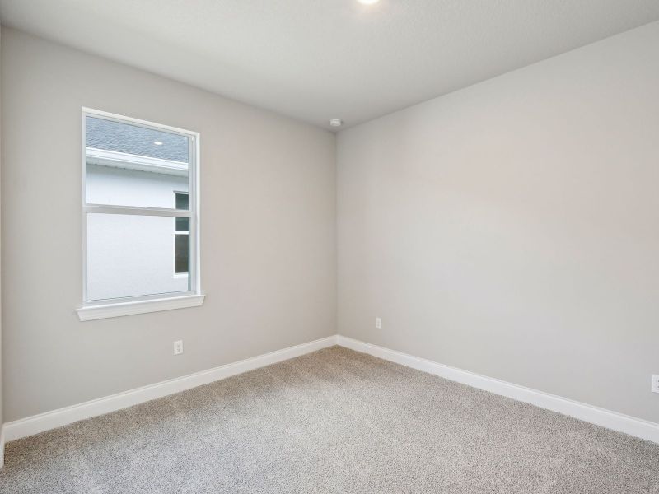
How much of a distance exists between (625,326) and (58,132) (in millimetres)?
3938

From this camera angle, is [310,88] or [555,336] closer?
[555,336]

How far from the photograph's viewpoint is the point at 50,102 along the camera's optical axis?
7.38 ft

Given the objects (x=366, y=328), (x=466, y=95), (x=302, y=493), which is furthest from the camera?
(x=366, y=328)

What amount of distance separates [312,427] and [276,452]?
0.34m

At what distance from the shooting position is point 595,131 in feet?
7.46

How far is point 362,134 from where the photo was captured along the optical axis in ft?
12.5

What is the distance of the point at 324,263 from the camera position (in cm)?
401

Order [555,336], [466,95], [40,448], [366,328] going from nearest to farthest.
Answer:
[40,448], [555,336], [466,95], [366,328]

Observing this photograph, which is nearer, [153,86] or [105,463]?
[105,463]

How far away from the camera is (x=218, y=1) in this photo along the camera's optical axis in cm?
188

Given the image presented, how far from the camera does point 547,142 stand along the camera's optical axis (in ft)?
8.15

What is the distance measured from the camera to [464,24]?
6.77 ft

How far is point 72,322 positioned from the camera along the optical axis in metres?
2.34

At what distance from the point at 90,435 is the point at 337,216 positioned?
2.98 metres

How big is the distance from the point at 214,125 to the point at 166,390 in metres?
2.29

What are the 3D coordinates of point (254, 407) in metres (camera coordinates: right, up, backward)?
(-0.57, -1.21, -2.56)

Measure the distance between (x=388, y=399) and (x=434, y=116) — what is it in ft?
8.25

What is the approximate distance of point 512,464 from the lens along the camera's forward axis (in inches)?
74.3

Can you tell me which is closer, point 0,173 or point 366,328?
point 0,173

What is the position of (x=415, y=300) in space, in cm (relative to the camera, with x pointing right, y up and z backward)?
(85, -53, -335)

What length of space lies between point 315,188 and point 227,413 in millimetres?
2433

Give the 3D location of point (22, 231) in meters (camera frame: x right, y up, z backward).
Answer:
(-1.94, 0.10, -2.15)
